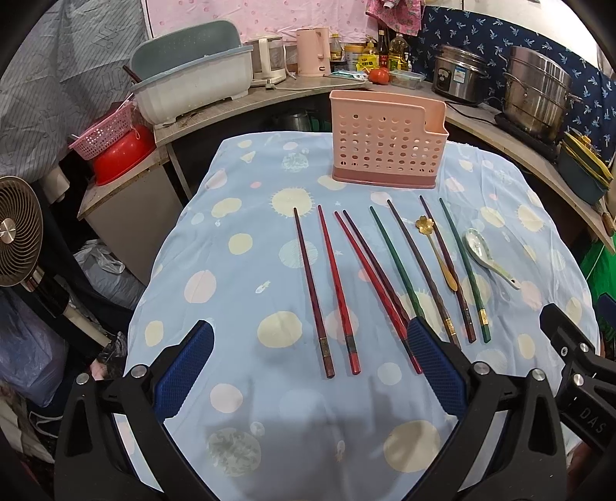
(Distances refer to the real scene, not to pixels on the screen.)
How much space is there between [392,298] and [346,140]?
241 millimetres

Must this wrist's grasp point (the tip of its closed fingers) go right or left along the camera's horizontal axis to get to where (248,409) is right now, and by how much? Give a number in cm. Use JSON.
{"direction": "left", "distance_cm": 5.6}

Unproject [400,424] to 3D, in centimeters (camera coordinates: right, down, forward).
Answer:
(8.3, 15.8, 16.0)

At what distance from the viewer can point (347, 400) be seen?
0.183m

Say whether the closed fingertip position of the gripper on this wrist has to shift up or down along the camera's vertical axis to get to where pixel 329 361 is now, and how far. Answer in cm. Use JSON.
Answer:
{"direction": "down", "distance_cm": 7.0}

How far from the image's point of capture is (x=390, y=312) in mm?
235

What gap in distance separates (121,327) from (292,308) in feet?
2.367

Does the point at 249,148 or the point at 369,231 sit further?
the point at 249,148

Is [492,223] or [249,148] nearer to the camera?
[492,223]

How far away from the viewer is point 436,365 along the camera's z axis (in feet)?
0.251

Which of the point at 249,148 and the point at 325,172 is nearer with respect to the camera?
the point at 325,172

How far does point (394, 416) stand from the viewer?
0.167 m

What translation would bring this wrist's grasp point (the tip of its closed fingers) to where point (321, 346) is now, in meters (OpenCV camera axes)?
(0.012, 0.058, 0.086)

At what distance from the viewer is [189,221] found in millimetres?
350

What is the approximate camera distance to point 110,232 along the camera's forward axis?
57.9 centimetres

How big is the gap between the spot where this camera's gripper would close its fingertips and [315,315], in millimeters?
116

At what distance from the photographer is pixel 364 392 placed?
0.610 feet

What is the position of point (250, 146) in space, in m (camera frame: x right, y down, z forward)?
(-0.130, -0.233, 0.484)

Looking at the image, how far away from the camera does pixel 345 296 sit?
255 mm

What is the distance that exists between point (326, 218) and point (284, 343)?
0.184 metres

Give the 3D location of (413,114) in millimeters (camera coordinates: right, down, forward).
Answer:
(148, -192, 272)

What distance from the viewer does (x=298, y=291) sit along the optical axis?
264 mm

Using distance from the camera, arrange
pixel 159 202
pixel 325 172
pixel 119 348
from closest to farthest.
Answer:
pixel 325 172 < pixel 119 348 < pixel 159 202

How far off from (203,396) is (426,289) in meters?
0.268

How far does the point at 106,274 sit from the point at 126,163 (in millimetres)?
398

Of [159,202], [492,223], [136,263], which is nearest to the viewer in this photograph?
[492,223]

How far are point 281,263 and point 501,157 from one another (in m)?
0.581
